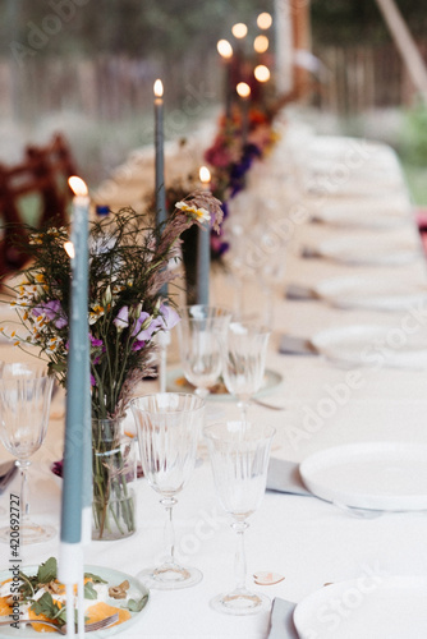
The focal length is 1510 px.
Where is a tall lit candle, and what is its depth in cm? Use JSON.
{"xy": [160, 152], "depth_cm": 196.5}
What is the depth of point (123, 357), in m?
1.699
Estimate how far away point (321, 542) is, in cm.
172.0
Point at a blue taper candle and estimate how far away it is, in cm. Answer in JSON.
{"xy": [78, 396], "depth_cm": 133.2}
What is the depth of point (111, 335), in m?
1.696
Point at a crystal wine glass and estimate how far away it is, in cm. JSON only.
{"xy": [169, 467], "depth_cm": 160.2}
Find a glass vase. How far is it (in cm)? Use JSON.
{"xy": [113, 481], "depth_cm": 171.8}
